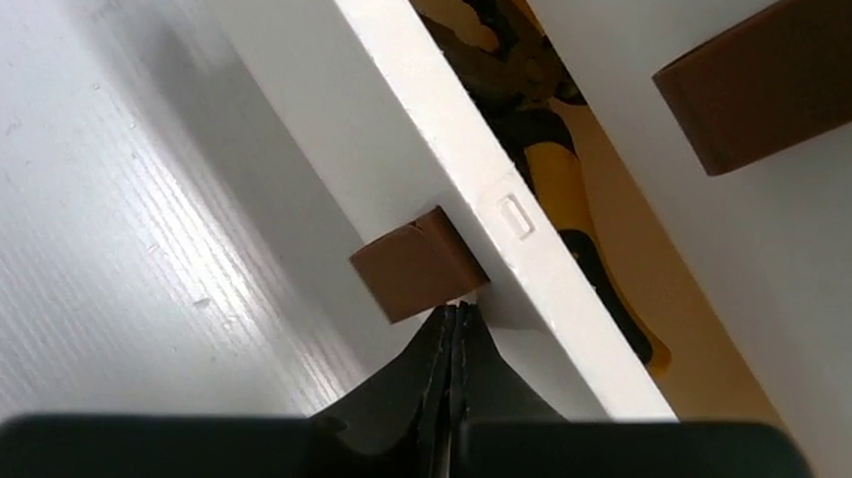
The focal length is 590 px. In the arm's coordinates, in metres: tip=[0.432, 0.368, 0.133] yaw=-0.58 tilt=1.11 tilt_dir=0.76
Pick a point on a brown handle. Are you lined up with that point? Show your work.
Brown handle: pixel (414, 263)
Going straight down, the gripper lands at: (457, 319)
Error right in the image ≈ -0.018 m
Error up in the image ≈ 0.011 m
Image right, in the arm's axes = (cos(yaw), sin(yaw)) = (cos(-0.58), sin(-0.58)) = (0.836, -0.548)
Image up, in the arm's axes = (-sin(yaw), cos(yaw)) = (0.548, 0.836)
Move = error right × image right + error up × image up = -0.018 × (0.836, -0.548) + 0.011 × (0.548, 0.836) = (-0.009, 0.019) m
Target = tip + move = (0.432, 0.368) + (-0.009, 0.019) = (0.423, 0.387) m
Length of the move = √((-0.009)² + 0.019²) = 0.021 m
Lined up (within 0.02 m)? 0.021 ≥ 0.02, so no
